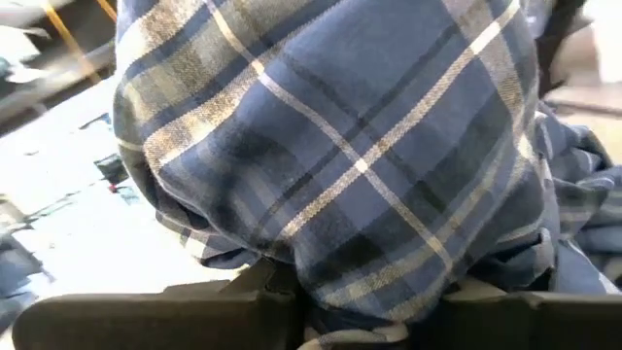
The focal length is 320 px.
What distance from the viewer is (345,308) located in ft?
0.202

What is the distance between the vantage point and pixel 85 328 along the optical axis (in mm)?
36

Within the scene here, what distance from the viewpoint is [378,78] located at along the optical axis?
57mm

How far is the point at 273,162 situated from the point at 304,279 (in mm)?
24

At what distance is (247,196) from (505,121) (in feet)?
0.180

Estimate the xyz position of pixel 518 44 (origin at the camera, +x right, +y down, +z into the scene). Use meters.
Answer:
(0.040, -0.027, 0.061)

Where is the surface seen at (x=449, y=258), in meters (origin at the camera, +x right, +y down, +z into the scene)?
(0.027, 0.016, 0.063)

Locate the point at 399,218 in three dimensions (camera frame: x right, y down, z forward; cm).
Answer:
(1.6, 0.7, 6.0)

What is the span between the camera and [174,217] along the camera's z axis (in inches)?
3.33

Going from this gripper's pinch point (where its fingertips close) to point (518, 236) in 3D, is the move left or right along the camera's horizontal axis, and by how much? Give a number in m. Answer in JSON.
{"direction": "right", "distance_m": 0.036}

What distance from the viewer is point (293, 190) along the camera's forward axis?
0.062 meters

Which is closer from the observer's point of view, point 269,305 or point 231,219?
point 269,305

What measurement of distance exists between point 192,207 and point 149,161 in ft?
0.049

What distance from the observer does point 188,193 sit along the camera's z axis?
0.226 ft

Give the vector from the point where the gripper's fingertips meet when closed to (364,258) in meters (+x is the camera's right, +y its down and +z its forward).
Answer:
(0.000, -0.004, -0.048)

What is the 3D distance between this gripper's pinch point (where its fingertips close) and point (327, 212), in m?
0.051

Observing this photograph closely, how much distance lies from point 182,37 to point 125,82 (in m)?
0.016

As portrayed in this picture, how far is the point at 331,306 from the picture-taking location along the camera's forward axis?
0.205 ft

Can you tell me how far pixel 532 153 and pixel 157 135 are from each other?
0.082 meters

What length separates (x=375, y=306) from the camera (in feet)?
0.198

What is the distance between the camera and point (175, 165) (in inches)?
2.64
